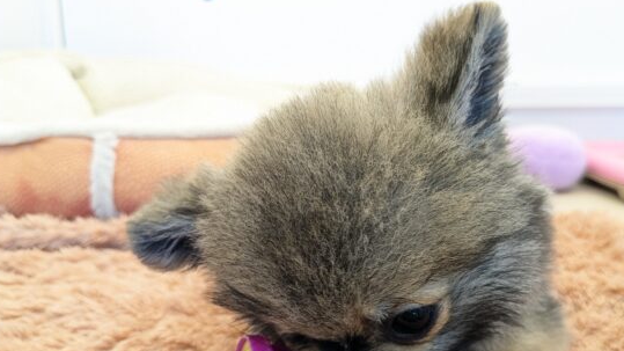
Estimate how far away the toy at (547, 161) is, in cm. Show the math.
Edge pixels: (511, 147), (585, 147)
True size ≈ 10.9 cm
Apparent size = 585 − 511 = 74 px
Focal length ≈ 580 px
Distance from the camera = focal length × true size / apparent size = 580 × 10.9 / 74 = 85.4 cm
